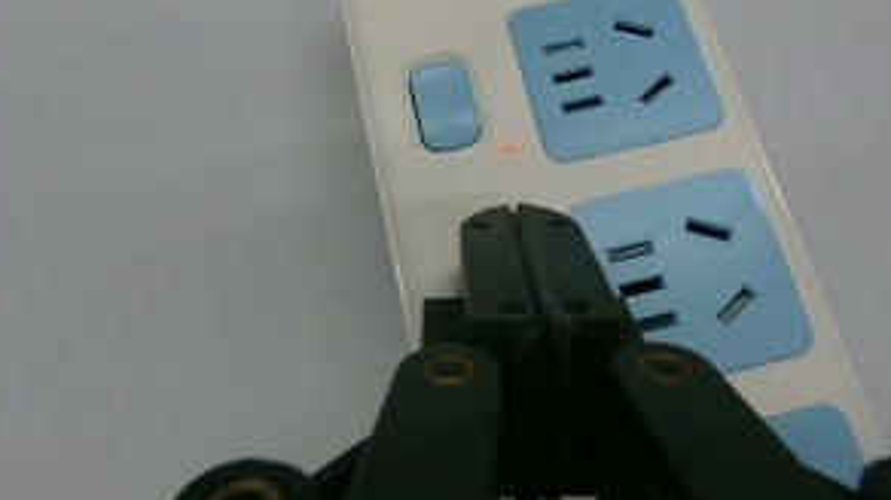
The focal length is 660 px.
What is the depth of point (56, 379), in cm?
14.0
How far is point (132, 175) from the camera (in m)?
0.155
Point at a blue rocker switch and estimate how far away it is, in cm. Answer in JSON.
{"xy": [450, 126], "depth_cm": 12.4}
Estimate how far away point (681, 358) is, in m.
0.071
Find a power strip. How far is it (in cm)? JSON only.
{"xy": [547, 86], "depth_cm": 12.4}
